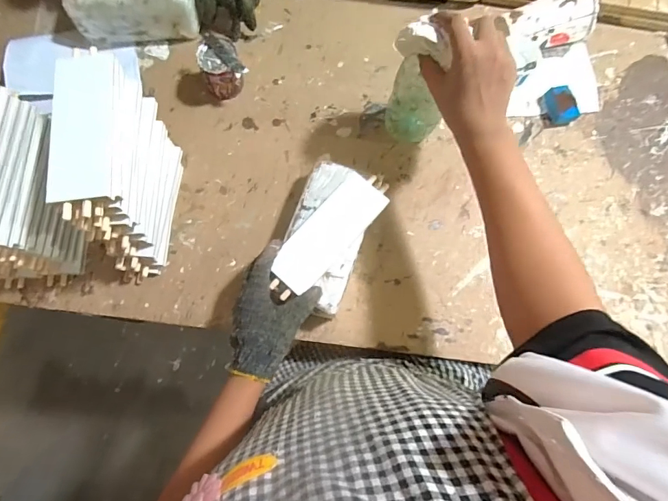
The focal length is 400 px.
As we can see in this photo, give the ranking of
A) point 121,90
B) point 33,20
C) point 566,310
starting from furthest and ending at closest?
point 33,20
point 121,90
point 566,310

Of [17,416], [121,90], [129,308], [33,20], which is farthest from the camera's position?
[17,416]

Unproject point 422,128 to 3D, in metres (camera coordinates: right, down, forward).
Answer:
(0.133, -0.188, 0.619)

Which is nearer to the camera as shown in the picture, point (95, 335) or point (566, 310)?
point (566, 310)

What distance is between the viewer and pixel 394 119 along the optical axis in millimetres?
592

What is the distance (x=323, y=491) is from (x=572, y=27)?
73.5 centimetres

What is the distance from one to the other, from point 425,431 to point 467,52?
1.194 feet

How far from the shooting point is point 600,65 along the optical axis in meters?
0.701

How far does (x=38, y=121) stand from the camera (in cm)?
46.3

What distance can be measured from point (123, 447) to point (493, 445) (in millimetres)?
1407

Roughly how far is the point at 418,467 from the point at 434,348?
1.147ft

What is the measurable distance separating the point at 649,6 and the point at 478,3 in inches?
10.50

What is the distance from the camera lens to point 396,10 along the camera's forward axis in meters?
0.701

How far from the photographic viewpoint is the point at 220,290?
57.1cm

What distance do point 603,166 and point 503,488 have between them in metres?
0.608

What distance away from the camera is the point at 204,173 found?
61.0cm

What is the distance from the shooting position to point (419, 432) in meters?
0.263

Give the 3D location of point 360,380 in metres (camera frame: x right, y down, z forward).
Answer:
(0.023, 0.119, 0.377)

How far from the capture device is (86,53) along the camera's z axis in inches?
16.70

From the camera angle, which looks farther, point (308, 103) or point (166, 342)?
point (166, 342)

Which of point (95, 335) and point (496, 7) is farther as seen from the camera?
point (95, 335)

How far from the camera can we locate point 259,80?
65.3 centimetres

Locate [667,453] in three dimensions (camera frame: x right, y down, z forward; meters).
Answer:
(0.162, 0.099, 0.217)
